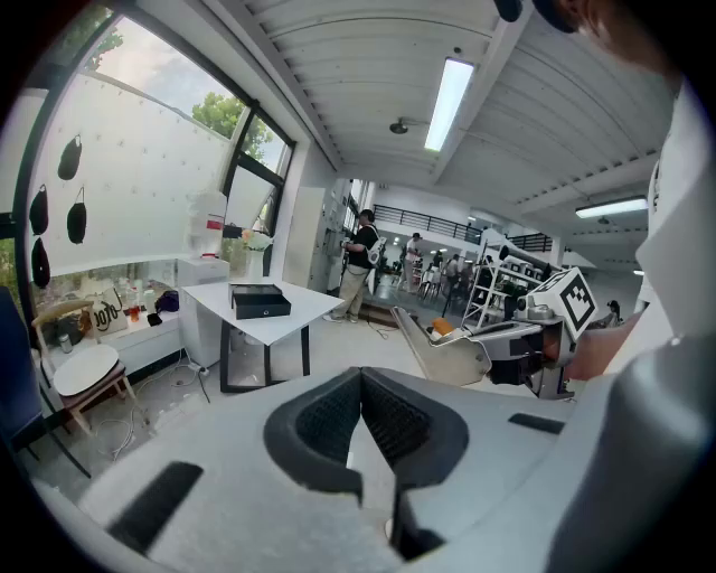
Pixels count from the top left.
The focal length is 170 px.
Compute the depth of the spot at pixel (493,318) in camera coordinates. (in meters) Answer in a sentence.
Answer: The camera sees the spot at pixel (493,318) at a depth of 2.658 meters.
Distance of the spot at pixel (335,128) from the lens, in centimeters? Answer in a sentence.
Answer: In this image, the depth of the spot at pixel (335,128) is roughly 206.2 centimeters.
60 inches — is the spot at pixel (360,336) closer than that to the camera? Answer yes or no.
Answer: no
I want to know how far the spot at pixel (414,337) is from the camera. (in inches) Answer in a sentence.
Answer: The spot at pixel (414,337) appears at a camera distance of 7.1 inches.
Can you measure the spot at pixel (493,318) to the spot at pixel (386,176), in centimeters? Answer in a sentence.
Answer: The estimated distance from the spot at pixel (386,176) to the spot at pixel (493,318) is 349.6 centimeters.
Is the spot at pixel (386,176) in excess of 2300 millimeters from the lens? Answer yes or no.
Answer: yes
